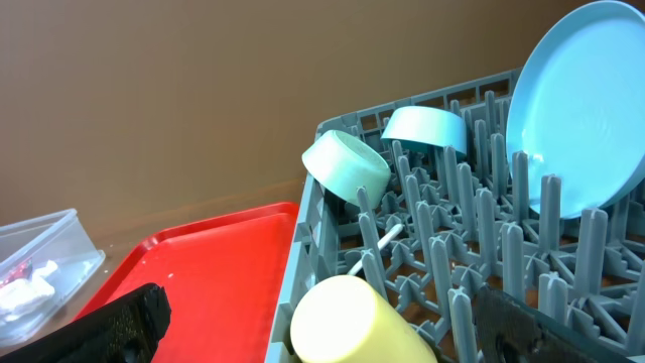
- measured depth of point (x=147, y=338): 85 millimeters.
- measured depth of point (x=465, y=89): 542 millimeters.
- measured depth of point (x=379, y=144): 581 millimeters.
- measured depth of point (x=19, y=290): 446 millimeters.
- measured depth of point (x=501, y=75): 530 millimeters.
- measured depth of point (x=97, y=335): 67 millimeters.
